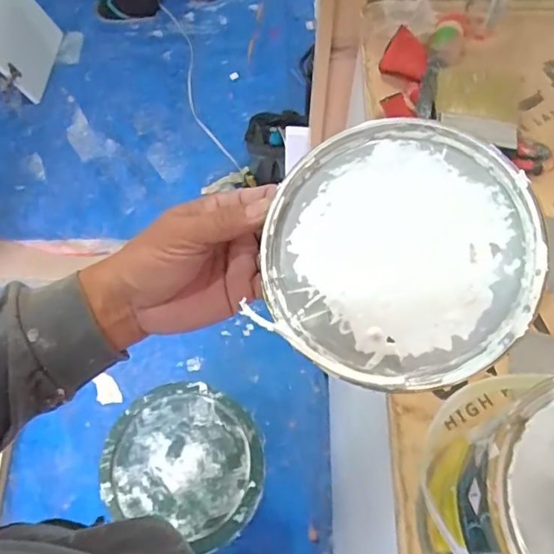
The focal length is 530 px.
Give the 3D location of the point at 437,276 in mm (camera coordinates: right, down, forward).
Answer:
(86, -1, 286)

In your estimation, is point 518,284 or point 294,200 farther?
point 294,200

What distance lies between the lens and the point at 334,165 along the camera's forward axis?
0.31 metres

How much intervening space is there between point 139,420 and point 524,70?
2.994 feet

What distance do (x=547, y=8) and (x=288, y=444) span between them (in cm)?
109.5

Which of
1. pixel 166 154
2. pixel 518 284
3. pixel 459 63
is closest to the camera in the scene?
pixel 518 284

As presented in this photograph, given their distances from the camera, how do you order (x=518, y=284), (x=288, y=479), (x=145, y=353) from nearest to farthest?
(x=518, y=284) → (x=288, y=479) → (x=145, y=353)

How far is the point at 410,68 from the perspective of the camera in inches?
27.76

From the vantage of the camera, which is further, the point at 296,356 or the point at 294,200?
the point at 296,356

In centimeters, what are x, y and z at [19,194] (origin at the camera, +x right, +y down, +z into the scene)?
(-84.9, -27.3, 170.5)

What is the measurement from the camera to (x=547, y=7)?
824 millimetres

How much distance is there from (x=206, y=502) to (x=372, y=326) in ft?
2.69

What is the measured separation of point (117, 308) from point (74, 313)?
0.097 ft

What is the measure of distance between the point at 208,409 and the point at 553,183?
2.445ft

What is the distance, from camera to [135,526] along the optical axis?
1.533 feet

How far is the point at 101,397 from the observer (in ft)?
4.70

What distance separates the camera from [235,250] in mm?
364

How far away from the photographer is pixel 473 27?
764 mm

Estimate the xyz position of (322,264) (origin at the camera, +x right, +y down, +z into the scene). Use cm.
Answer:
(2.6, -0.7, 30.5)

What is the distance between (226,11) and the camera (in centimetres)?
221.2

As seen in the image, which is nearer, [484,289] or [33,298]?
[484,289]

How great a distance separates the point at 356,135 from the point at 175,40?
202.8 cm

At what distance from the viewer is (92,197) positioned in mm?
1764
